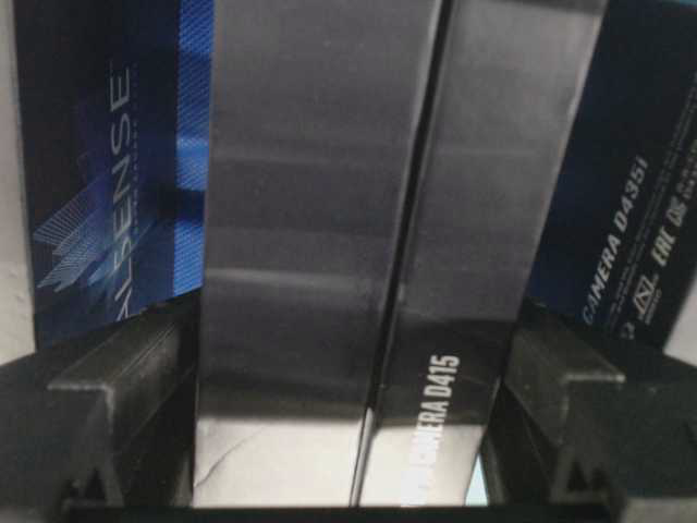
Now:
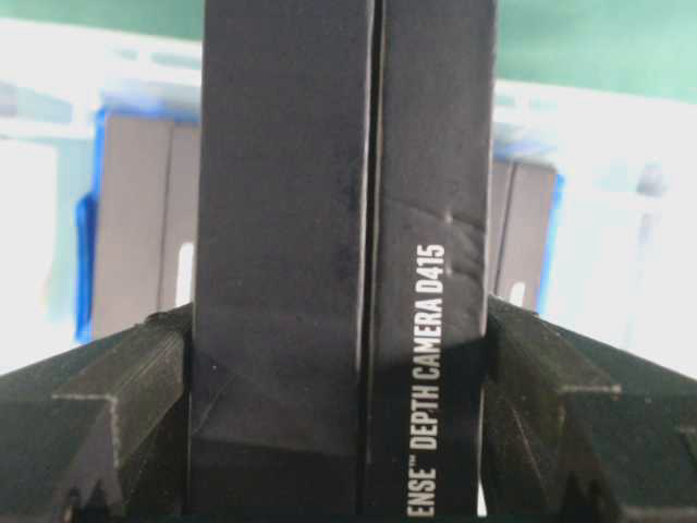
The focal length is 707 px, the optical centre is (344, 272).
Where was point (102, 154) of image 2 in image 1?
out of view
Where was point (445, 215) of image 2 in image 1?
moved
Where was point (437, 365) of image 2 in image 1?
moved
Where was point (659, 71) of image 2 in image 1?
out of view
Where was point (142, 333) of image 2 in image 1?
on the gripper
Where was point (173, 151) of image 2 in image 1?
out of view
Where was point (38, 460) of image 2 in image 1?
on the gripper
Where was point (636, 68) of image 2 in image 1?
out of view
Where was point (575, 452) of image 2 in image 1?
on the gripper
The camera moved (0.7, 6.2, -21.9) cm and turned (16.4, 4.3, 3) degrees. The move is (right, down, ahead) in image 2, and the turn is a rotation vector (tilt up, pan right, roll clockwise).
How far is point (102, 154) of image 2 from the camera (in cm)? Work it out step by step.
Match in image 1: out of view, so can't triangulate
Depth ≈ 32.4 cm
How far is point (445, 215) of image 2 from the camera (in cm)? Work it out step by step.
Match in image 1: it moved, so can't triangulate
Depth ≈ 10.6 cm
